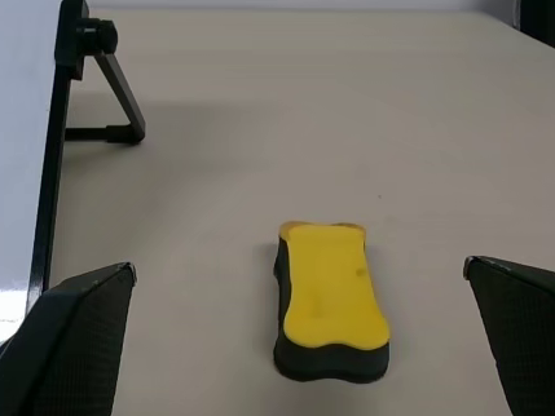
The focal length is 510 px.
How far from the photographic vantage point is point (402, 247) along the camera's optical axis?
0.24m

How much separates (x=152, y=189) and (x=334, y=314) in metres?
0.13

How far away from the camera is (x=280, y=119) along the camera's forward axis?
0.37m

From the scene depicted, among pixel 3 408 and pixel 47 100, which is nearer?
pixel 3 408

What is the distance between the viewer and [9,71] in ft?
0.64

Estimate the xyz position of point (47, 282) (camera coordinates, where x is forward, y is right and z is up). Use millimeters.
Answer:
(169, -79, -25)

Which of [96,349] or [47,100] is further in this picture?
[47,100]

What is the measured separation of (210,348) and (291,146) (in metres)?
0.18

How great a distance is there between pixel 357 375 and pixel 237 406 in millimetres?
43

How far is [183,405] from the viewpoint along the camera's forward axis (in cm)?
16.2

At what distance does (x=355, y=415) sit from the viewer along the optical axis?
0.17m

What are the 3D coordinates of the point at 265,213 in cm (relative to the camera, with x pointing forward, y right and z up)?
(26.2, -0.6, -0.3)

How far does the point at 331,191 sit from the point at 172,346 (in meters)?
0.14

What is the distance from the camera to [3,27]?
201 millimetres

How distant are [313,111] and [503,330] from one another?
0.31 m

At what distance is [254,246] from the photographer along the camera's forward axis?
239 mm

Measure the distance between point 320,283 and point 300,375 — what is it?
3.6 cm

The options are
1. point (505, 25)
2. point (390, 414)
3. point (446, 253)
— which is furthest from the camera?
point (505, 25)

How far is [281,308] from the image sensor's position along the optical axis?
0.19 m

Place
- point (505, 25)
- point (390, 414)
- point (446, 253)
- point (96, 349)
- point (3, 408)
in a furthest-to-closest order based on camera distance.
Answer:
point (505, 25), point (446, 253), point (390, 414), point (96, 349), point (3, 408)

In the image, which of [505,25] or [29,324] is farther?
[505,25]

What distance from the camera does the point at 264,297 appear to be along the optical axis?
20.9 cm

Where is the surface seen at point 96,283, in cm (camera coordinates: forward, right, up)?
(8.0, -2.9, -1.2)
